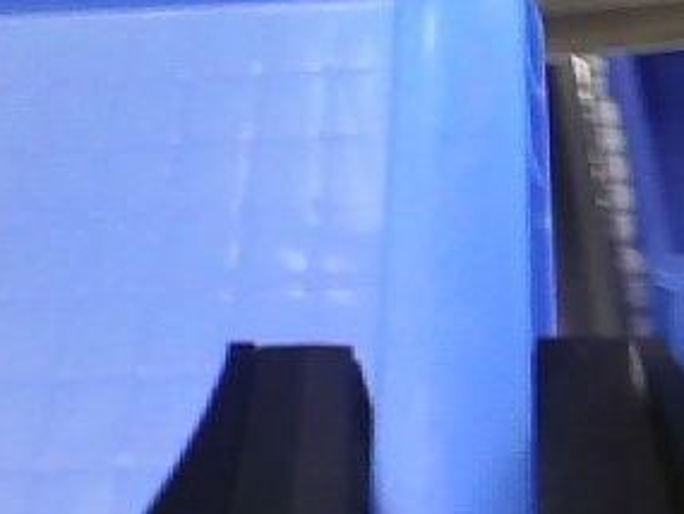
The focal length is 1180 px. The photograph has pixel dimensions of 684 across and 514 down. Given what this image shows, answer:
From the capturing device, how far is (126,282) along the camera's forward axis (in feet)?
1.036

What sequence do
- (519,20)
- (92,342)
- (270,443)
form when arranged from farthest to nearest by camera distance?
(92,342) → (519,20) → (270,443)

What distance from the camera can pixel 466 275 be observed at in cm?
10.5

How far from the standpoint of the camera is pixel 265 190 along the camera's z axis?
322mm

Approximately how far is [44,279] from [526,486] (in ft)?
0.778

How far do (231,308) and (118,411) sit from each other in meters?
0.035

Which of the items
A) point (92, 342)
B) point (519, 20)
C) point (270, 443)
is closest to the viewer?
point (270, 443)

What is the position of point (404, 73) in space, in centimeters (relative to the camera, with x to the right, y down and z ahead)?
(0.6, -1.9, 12.1)

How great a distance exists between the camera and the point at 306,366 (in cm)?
10.5

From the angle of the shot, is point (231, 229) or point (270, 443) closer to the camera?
point (270, 443)

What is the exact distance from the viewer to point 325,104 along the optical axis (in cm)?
33.3

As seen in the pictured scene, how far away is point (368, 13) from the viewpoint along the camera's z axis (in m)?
0.343

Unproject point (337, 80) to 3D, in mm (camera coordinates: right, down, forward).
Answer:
(-2, -50, 336)

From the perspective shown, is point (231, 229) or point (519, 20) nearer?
point (519, 20)

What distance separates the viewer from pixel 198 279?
0.308 m

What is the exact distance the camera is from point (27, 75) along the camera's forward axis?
34.7 centimetres

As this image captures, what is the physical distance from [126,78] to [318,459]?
26.5 centimetres

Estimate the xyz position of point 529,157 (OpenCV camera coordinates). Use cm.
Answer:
(1.9, -1.0, 11.8)

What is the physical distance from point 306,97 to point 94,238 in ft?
0.225

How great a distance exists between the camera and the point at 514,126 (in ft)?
0.373

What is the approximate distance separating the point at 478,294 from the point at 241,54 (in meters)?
0.250

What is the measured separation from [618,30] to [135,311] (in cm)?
29.3

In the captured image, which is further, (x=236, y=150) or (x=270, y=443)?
(x=236, y=150)
